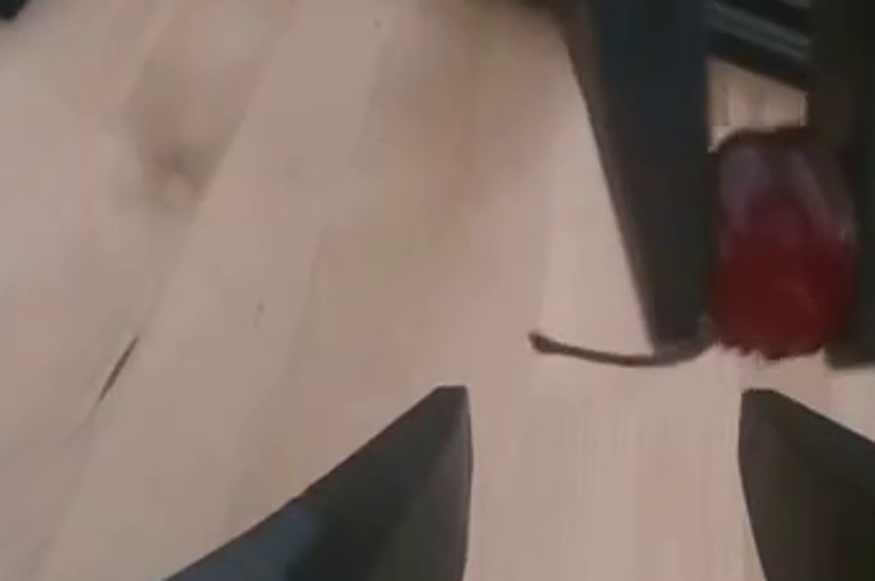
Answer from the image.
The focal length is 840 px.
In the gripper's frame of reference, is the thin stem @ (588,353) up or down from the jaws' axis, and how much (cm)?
Move 8.6 centimetres down.
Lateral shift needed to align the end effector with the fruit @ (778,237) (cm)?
Roughly 1.9 centimetres right for the fruit @ (778,237).
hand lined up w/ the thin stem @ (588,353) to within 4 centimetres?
no
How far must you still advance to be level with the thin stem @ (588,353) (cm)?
Approx. 21.9 centimetres.
